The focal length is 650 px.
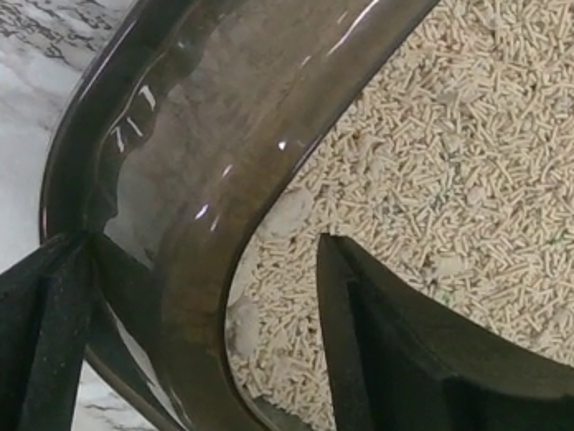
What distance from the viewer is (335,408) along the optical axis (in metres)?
0.130

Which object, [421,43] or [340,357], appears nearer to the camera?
[340,357]

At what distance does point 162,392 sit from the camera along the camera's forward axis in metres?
0.123

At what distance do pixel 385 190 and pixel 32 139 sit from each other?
0.411 feet

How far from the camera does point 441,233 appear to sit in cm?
24.9

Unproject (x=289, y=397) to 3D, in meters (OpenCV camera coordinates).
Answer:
(0.000, 0.065, 0.239)

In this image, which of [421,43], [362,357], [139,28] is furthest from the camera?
[421,43]

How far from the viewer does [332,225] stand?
9.34 inches

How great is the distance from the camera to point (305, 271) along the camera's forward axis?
0.236m

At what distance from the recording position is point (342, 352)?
0.399ft

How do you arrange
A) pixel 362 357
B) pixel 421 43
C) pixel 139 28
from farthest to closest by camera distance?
pixel 421 43
pixel 139 28
pixel 362 357

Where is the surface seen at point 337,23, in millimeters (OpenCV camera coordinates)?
(8, -32, 105)

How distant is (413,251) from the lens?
25.0 cm

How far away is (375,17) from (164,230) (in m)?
0.052

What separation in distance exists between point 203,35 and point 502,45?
0.477 ft

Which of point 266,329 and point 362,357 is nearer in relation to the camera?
point 362,357

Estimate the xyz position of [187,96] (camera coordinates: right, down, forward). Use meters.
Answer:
(-0.018, -0.022, 0.117)

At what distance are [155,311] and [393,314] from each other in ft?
0.143

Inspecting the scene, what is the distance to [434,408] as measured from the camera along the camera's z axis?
69 millimetres

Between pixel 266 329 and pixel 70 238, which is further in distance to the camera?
pixel 266 329

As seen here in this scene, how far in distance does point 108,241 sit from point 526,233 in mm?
180

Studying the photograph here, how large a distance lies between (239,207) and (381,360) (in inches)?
1.39

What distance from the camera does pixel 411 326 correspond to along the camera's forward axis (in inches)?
3.62
